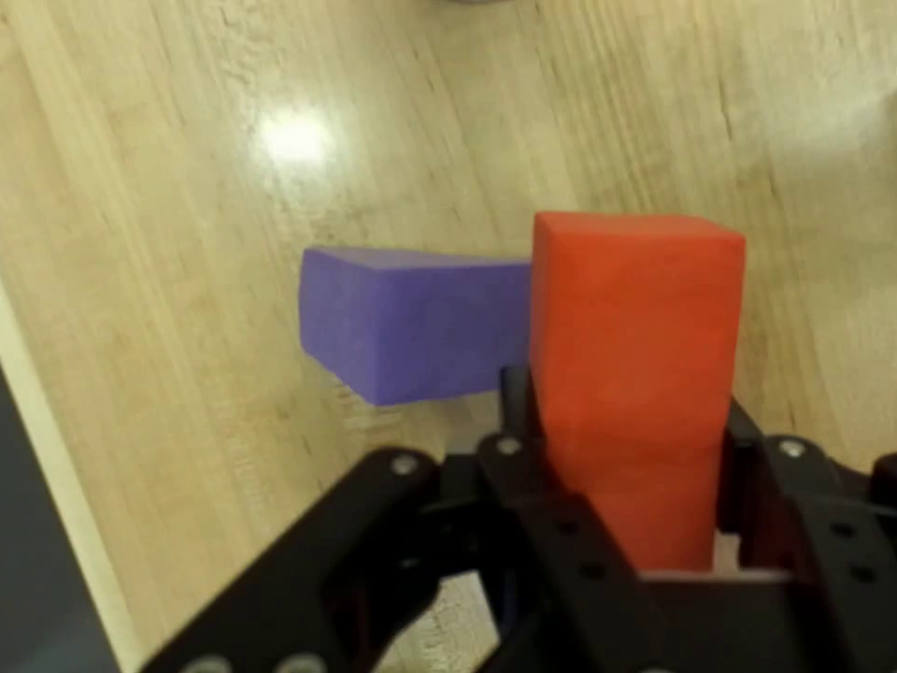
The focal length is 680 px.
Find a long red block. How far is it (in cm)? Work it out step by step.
Location: (636, 277)
Edge pixels: (536, 388), (730, 394)
Size in the image = √((730 − 536)² + (394 − 388)²) = 194 px
True size ≈ 3.7 cm
Distance = focal length × true size ÷ size in the image = 680 × 3.7 ÷ 194 = 13.0 cm
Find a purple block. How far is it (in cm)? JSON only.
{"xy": [412, 316], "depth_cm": 18.5}
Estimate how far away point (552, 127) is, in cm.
21.3
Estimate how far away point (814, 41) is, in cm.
18.8
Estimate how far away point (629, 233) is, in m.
0.12
